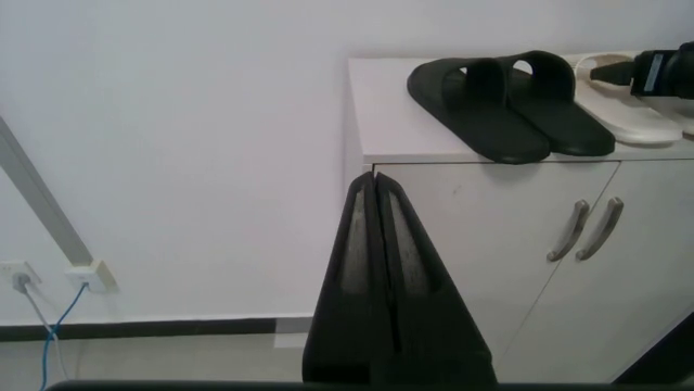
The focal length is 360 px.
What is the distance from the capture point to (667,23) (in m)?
0.605

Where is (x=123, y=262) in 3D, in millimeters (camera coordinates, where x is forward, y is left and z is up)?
(834, 526, -149)

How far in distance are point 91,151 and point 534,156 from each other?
729mm

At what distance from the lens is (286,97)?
618 mm

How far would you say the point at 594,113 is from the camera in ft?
1.308

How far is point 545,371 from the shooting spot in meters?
0.696

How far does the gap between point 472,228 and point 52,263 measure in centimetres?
93.2

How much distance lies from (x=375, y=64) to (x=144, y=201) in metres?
0.543

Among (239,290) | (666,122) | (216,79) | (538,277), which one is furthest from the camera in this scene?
(239,290)

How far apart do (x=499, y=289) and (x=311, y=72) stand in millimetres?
454

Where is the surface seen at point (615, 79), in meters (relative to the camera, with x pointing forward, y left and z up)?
(0.421, -0.332, 0.147)

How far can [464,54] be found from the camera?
1.979 ft

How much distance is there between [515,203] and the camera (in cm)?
39.7

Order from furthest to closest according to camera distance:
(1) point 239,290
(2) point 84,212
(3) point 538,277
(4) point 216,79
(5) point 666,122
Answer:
(1) point 239,290, (2) point 84,212, (4) point 216,79, (3) point 538,277, (5) point 666,122

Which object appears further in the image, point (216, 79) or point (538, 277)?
point (216, 79)

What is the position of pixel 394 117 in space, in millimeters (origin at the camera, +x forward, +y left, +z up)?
(404, -58, 94)

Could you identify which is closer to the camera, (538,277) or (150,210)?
(538,277)

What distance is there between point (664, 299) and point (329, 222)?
2.007 feet

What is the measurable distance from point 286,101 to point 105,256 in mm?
587

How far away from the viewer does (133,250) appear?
31.98 inches

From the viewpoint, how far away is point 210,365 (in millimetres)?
974

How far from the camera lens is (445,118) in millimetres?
386

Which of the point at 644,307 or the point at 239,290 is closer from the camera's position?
the point at 644,307
